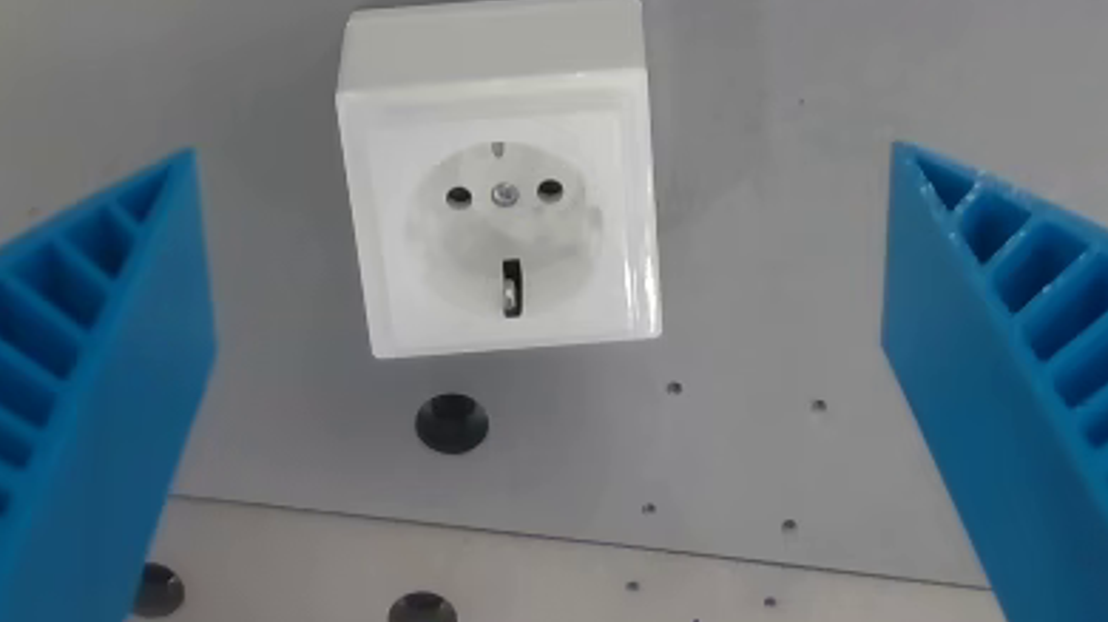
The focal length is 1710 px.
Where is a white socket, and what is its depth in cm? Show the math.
Position in the image: (495, 120)
Edge pixels: (486, 4), (511, 347)
Apparent size = sqrt((511 - 486)^2 + (347 - 4)^2) = 344 px
Physical size ≈ 7.3 cm
Depth = focal length * physical size / apparent size = 1710 * 7.3 / 344 = 36.3 cm
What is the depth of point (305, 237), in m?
0.398
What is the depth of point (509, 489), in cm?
43.0
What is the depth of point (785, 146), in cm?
38.8
